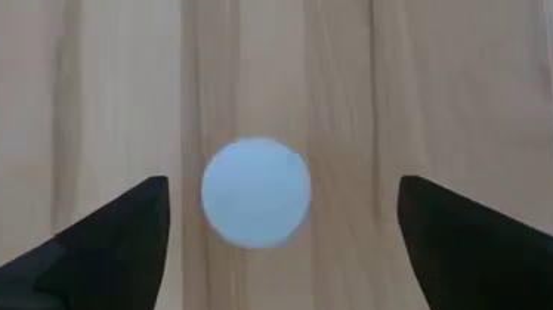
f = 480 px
**Question:** Give me the range from the camera to the medicine bottle seen at 255,189. (in cm)
**Answer:** Estimated at 12 cm.

**Question:** Could you estimate how far the spot at 135,223 is from the camera? (in cm)
**Answer:** About 8 cm from the camera.

**Question:** How far does the camera sit from the spot at 326,303? (in cm)
**Answer:** Depth: 18 cm.

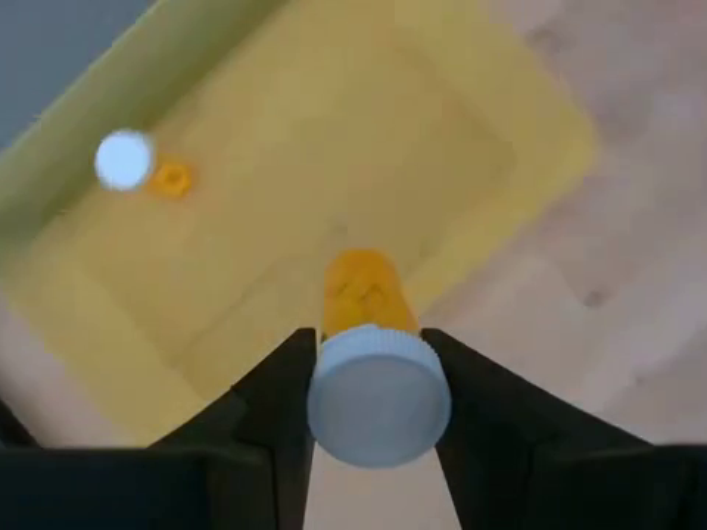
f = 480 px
**Question:** Give me the range from the camera to the yellow bin seen at 501,92. (in cm)
**Answer:** Estimated at 27 cm.

**Question:** Could you estimate how far the medicine bottle seen at 367,301 is from the camera? (in cm)
**Answer:** About 10 cm from the camera.

**Question:** How far does the camera sit from the spot at 71,387? (in cm)
**Answer:** Depth: 29 cm.

